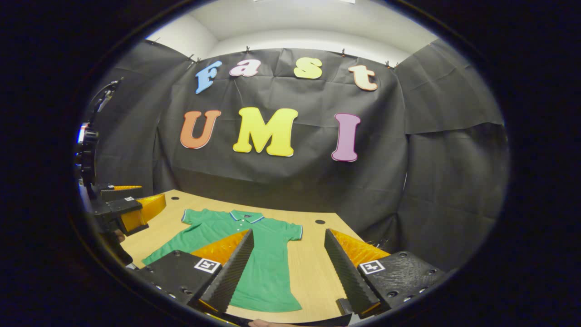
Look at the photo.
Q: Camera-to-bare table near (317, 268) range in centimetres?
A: Estimated at 34.3 cm.
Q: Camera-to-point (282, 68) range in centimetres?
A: Estimated at 80.5 cm.
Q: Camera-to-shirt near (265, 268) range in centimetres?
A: Estimated at 32.3 cm.
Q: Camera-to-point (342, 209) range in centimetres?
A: Estimated at 82.8 cm.
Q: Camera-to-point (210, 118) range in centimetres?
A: Estimated at 79.1 cm.
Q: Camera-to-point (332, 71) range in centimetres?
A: Estimated at 79.7 cm.
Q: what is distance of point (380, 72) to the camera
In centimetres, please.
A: That's 72.9 cm.
